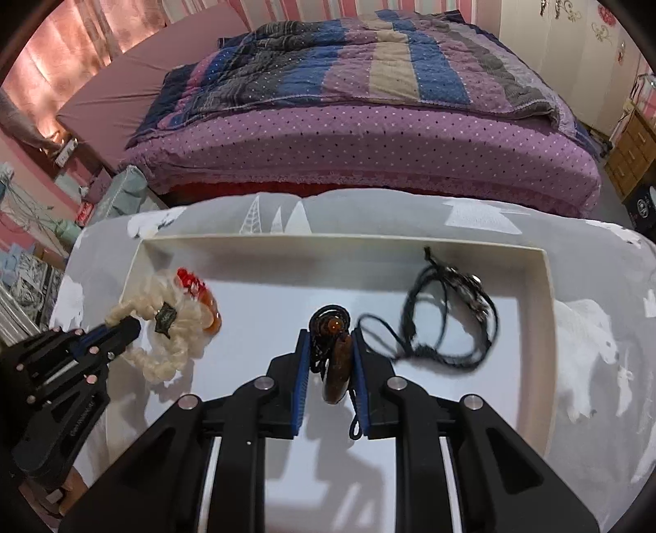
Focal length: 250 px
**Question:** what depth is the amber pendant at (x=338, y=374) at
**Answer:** 10.5 centimetres

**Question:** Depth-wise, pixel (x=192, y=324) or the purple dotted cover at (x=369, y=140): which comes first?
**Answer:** Pixel (x=192, y=324)

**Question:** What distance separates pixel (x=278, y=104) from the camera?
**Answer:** 74.5 centimetres

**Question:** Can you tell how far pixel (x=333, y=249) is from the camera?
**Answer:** 16.1 centimetres

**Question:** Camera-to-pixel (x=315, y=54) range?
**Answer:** 86.5 centimetres

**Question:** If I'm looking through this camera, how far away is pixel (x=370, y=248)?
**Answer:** 15.5 centimetres

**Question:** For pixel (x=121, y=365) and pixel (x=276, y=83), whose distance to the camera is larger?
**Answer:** Pixel (x=276, y=83)

